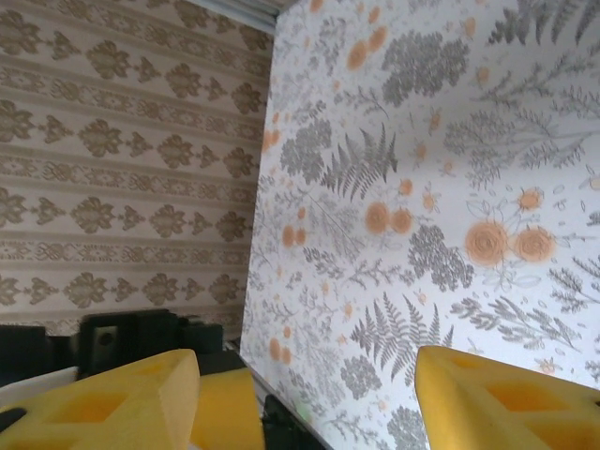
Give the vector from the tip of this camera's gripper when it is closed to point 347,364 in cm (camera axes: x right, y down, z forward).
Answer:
(5.8, 15.1, 39.5)

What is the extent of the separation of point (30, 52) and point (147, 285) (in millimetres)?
451

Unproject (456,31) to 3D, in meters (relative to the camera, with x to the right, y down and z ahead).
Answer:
(0.162, -0.204, 0.383)

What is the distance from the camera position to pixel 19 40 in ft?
1.94

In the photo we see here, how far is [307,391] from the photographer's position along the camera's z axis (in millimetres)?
561

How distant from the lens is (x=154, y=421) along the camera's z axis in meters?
0.07

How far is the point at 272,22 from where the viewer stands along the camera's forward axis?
2.616 feet

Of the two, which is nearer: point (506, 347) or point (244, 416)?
point (244, 416)

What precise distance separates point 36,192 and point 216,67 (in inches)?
16.30

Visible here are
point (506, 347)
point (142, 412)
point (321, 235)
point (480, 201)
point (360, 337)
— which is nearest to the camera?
point (142, 412)

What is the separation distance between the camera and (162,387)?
72 millimetres

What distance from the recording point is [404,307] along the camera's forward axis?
414 mm

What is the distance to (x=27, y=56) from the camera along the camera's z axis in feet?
1.96

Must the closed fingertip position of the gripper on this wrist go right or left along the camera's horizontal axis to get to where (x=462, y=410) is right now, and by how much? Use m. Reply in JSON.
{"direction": "right", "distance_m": 0.029}

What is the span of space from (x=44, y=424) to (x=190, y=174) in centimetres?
73.8

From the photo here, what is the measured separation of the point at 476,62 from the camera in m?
0.36

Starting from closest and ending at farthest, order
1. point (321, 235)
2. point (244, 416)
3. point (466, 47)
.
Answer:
point (244, 416), point (466, 47), point (321, 235)

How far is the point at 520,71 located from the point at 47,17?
0.71 metres

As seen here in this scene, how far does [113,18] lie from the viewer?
656 millimetres

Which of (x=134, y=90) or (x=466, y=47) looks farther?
(x=134, y=90)

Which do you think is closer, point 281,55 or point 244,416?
point 244,416

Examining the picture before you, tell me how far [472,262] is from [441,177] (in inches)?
3.74

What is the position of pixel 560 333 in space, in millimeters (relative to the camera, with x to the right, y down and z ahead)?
(201, 85, 283)

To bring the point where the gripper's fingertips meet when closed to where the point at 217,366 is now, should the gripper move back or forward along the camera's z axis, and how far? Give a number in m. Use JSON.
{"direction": "forward", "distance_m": 0.058}

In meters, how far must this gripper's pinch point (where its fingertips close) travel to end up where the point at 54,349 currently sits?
0.21

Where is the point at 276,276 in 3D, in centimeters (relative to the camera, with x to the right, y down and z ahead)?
(-4.9, 9.4, 66.8)

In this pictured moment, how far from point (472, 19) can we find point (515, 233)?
0.22m
